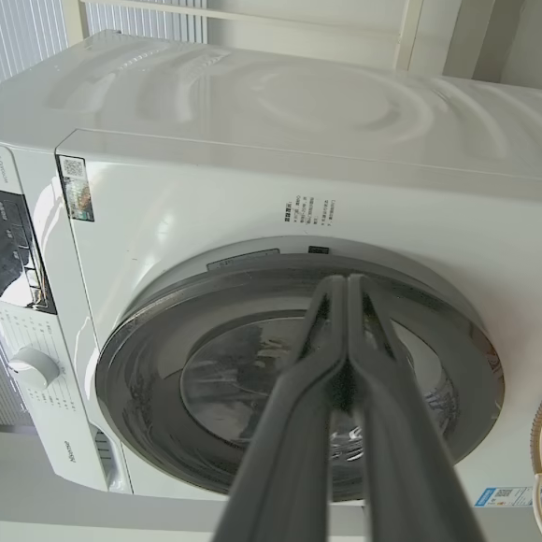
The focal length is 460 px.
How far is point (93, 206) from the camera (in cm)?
43.6
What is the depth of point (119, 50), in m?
0.68
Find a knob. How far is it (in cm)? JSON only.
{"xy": [31, 366], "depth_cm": 55.2}
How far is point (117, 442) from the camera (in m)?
0.63
